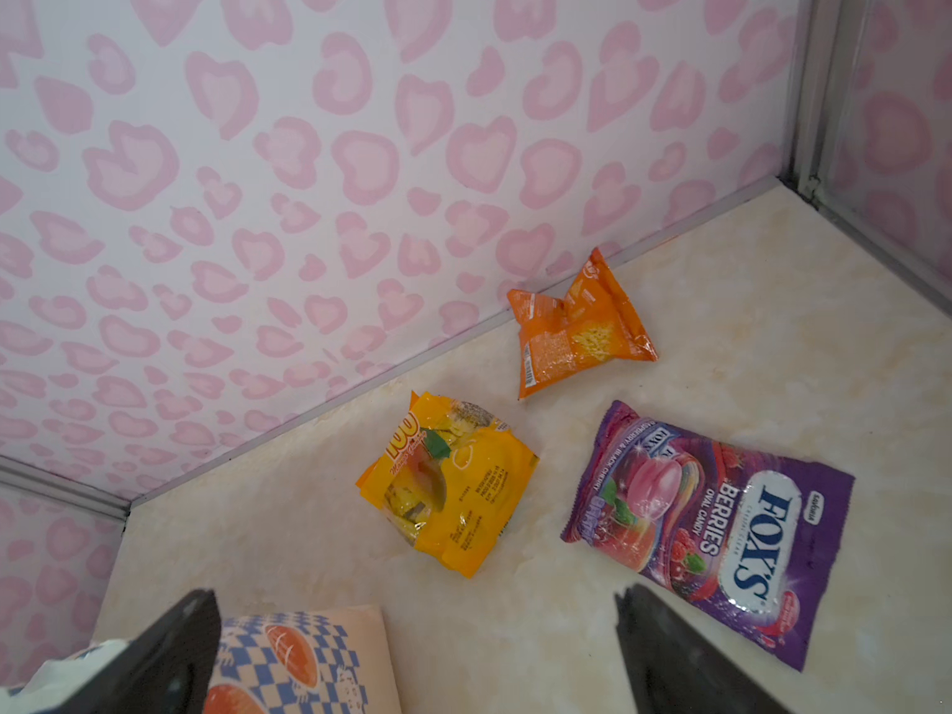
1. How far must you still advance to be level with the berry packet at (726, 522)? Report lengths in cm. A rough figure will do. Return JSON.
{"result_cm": 17}
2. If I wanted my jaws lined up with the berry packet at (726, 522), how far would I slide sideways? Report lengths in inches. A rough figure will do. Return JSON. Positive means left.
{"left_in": -9}
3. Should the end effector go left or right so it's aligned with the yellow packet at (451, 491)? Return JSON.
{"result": "right"}
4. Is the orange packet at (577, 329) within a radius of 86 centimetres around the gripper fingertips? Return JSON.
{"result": true}
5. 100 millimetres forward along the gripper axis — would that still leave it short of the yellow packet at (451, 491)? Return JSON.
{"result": true}
